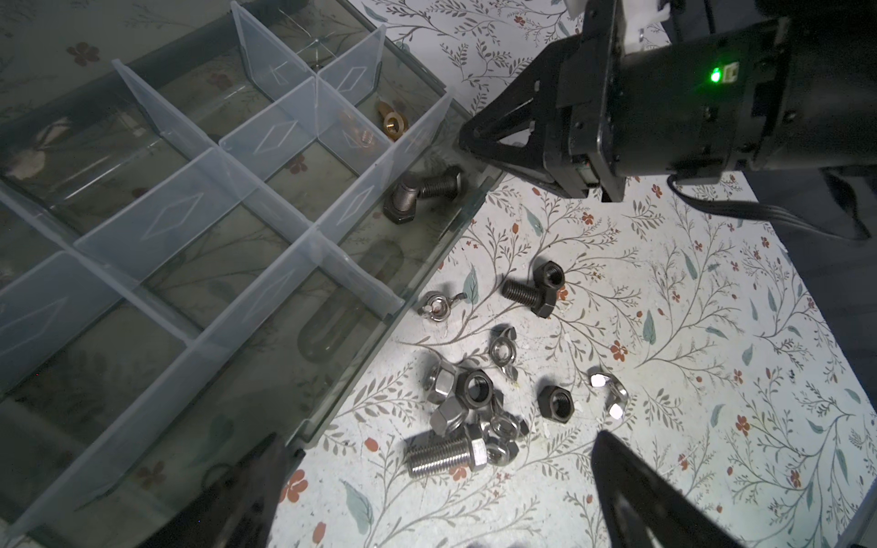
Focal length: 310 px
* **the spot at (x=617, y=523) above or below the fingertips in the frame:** below
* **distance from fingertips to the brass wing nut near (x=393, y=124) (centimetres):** 23.5
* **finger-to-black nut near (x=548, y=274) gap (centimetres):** 20.8
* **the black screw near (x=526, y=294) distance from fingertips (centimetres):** 17.4
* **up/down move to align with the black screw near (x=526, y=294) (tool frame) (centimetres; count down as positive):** 3.9
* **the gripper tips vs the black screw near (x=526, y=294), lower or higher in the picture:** lower
